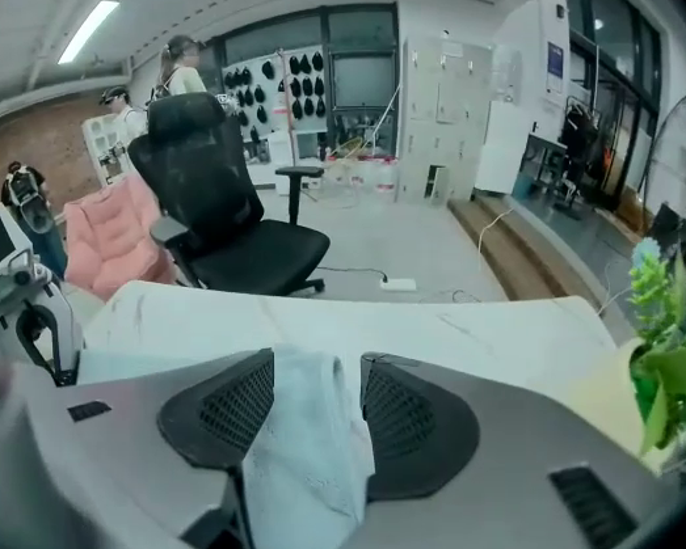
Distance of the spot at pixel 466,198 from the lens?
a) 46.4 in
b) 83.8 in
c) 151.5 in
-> b)
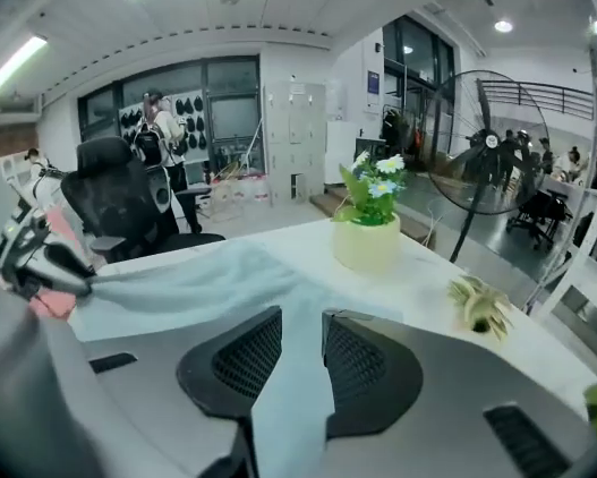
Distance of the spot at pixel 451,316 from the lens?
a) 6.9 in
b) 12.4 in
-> a)
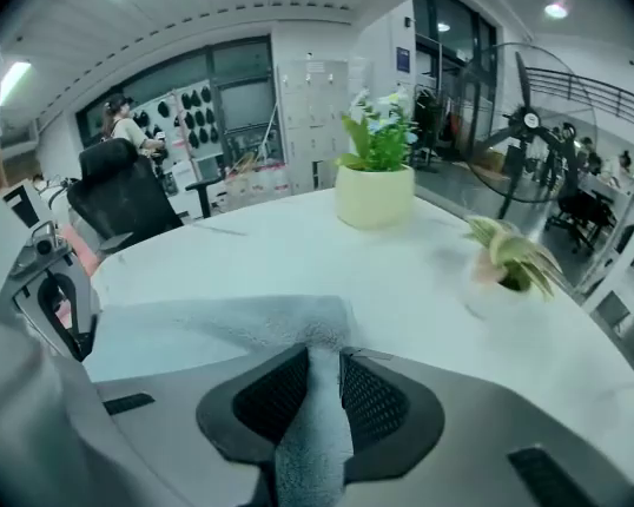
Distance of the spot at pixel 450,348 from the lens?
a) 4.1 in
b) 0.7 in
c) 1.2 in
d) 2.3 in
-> a)
